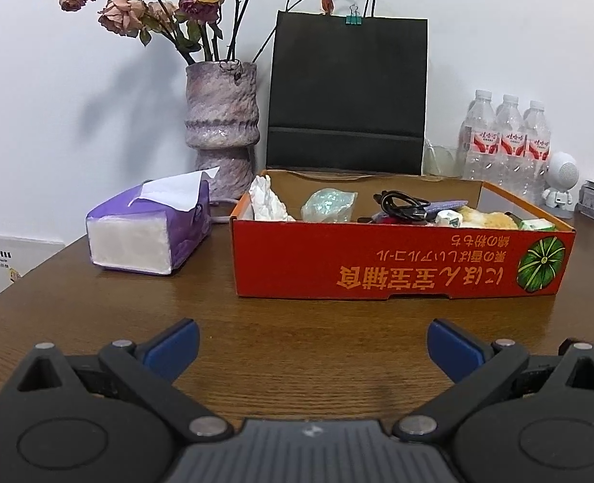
Question: Pixel <585, 233> closer than 77 cm to the lens? True or false?
Answer: true

Question: Pixel <324, 331> closer than 42 cm to the lens? True or false?
Answer: true

Question: Pixel <419, 462> closer than 10 cm to the lens? True or false?
Answer: true

Question: Pixel <252, 266> closer than 73 cm to the lens? True or false?
Answer: true

Question: Pixel <395, 292> closer than 10 cm to the lens? True or false?
Answer: false

Question: Pixel <362, 359> closer than 10 cm to the lens? True or false?
Answer: false

Question: Does pixel <476, 332> fall at a range of less than 60 cm from the camera? True or false?
Answer: true

